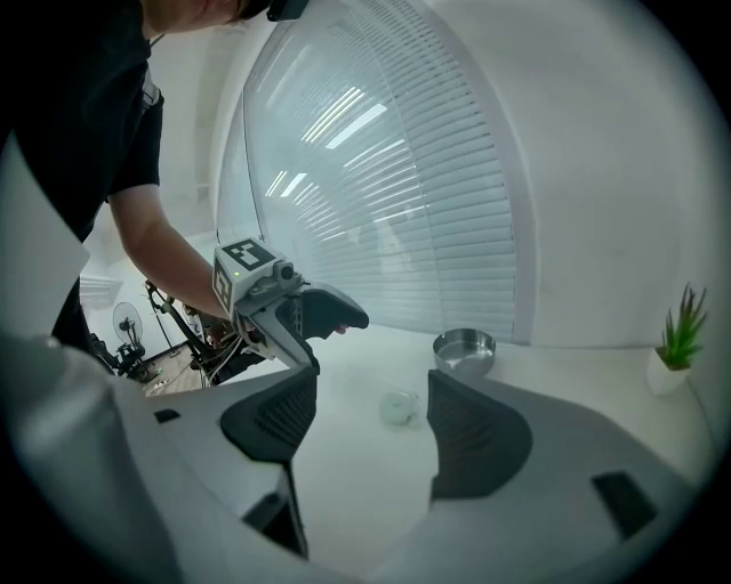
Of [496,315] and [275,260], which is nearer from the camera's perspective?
[275,260]

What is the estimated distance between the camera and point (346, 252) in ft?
1.63

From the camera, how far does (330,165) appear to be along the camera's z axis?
1.377 feet

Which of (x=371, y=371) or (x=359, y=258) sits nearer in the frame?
(x=371, y=371)

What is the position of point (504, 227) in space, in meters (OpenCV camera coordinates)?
(0.226, -0.100, 0.237)

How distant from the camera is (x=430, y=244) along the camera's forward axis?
33.9 centimetres

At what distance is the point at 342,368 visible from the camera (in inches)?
12.33

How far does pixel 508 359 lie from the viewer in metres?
0.21

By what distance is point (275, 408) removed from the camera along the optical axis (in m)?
0.05

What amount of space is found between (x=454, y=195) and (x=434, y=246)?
10.6 cm

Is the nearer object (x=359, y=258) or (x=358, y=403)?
(x=358, y=403)

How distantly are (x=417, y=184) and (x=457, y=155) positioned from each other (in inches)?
3.66

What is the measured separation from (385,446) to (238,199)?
1592mm

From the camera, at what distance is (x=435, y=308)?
14.94 inches

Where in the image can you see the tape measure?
[399, 407]

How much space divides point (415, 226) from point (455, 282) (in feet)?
0.47

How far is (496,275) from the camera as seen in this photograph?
0.897 feet

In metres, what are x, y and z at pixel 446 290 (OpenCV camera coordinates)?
(0.164, 0.007, 0.351)
